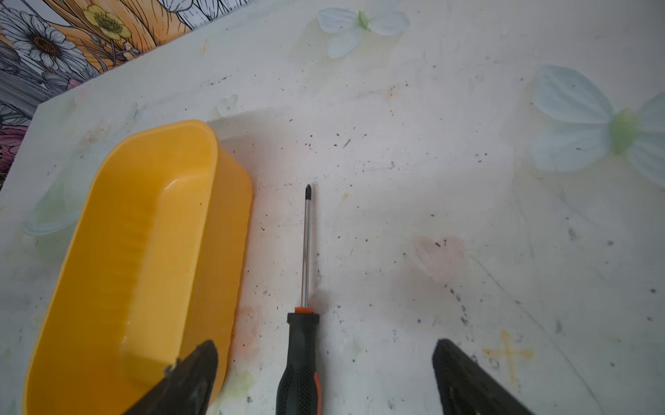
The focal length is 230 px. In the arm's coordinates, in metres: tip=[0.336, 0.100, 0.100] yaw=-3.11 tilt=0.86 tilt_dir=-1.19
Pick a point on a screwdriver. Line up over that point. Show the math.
Screwdriver: pixel (299, 389)
Spot straight below the gripper: (367, 327)
Gap right in the picture ≈ -0.042 m
Gap up in the picture ≈ -0.034 m
Picture right, in the arm's axes = (cos(yaw), sin(yaw)) = (cos(-3.11), sin(-3.11)) = (-1.000, -0.032)
Picture up, in the arm's axes = (-sin(yaw), cos(yaw)) = (0.032, -1.000)
Move = gap right · picture right + gap up · picture up = -0.042 · (-1.000, -0.032) + (-0.034) · (0.032, -1.000) = (0.041, 0.035) m
Target = tip + move = (0.336, 0.100) + (0.041, 0.035) = (0.377, 0.135) m
Length of the move = √(0.041² + 0.035²) = 0.054 m
Lined up before the move (within 0.02 m)? 0.054 ≥ 0.02, so no
